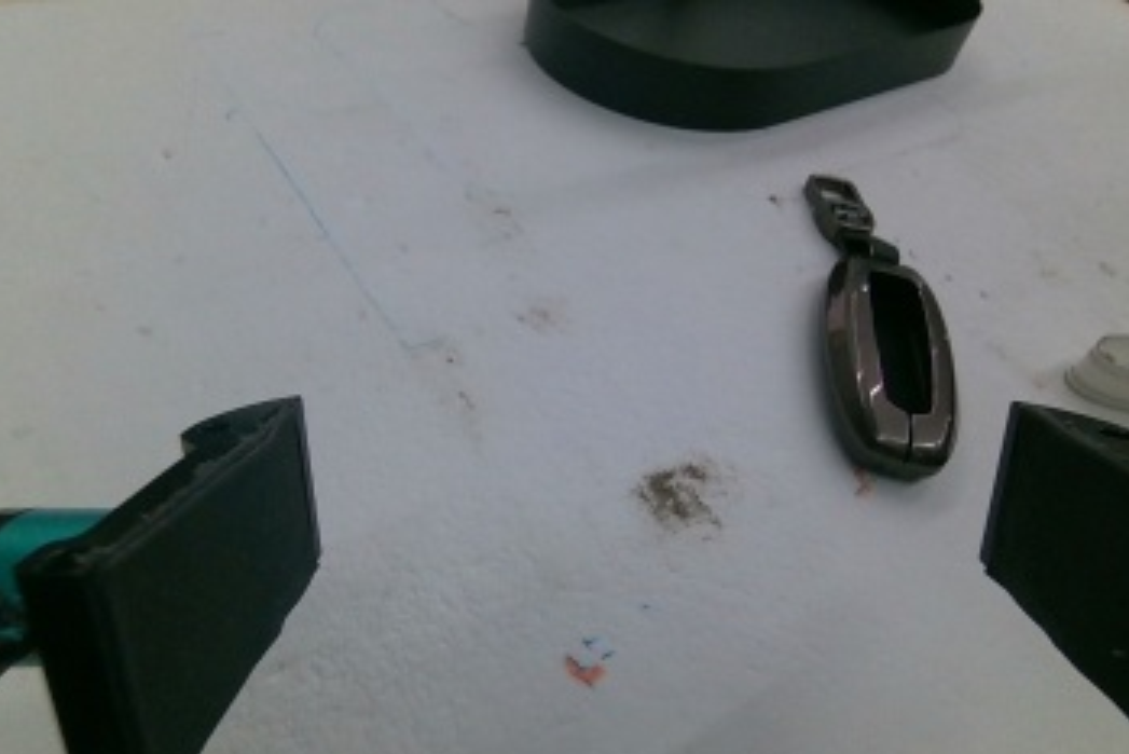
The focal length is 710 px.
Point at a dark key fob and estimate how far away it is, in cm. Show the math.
Pixel: (891, 367)
Edges: (821, 331), (944, 318)
Span in pixels = √((944 − 821)² + (331 − 318)²) = 124 px
True span ≈ 4.0 cm
Distance = focal length × true span ÷ span in pixels = 710 × 4.0 ÷ 124 = 22.9 cm
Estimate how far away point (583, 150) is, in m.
0.29
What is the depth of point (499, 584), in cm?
16.5
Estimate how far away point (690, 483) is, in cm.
19.2
